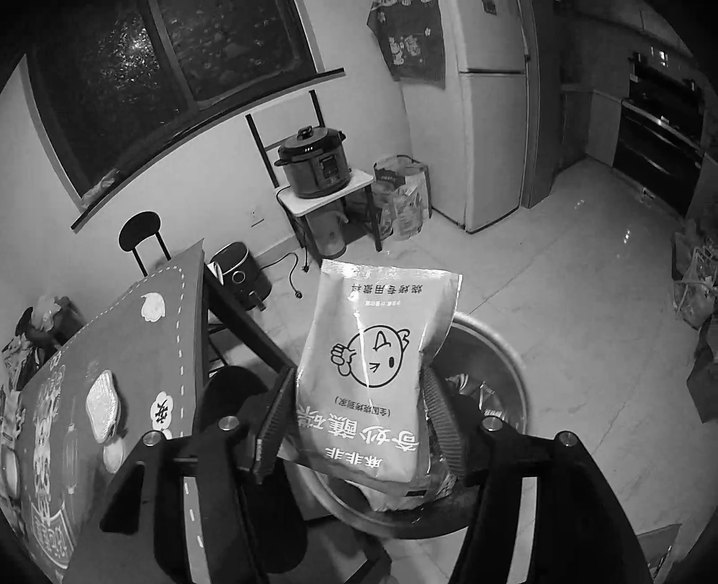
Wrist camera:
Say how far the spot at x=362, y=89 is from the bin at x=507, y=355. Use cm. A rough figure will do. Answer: 150 cm.
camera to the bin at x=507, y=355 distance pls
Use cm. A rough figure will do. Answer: 26 cm.
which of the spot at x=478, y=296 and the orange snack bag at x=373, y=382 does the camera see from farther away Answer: The spot at x=478, y=296.
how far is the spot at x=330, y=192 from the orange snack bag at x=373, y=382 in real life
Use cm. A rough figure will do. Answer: 110 cm.
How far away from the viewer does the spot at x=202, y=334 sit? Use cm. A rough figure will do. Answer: 36 cm.
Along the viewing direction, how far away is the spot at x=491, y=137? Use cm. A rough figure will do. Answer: 100 cm.
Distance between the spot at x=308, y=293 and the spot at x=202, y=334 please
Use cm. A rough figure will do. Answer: 101 cm.
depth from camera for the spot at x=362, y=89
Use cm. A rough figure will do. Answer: 117 cm.
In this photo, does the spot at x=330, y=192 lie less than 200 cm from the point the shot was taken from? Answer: Yes.
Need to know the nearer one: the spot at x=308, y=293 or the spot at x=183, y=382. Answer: The spot at x=183, y=382.
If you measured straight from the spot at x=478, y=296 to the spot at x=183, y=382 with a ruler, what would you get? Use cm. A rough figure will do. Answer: 114 cm.
